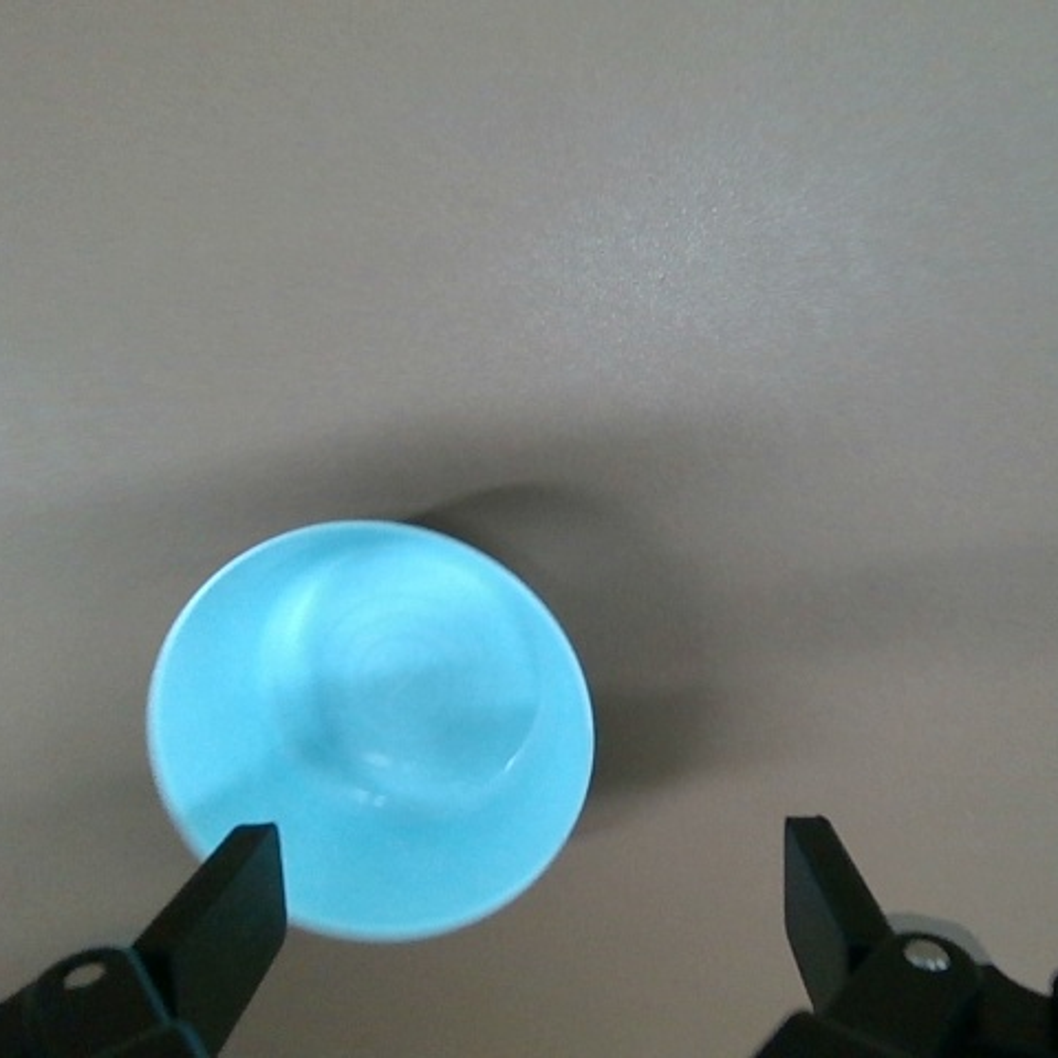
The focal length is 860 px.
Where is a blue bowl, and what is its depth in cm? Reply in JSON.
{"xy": [369, 693], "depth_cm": 28.0}
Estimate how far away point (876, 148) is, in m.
0.246
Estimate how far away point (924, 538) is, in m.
0.268
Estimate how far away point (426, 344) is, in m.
0.258
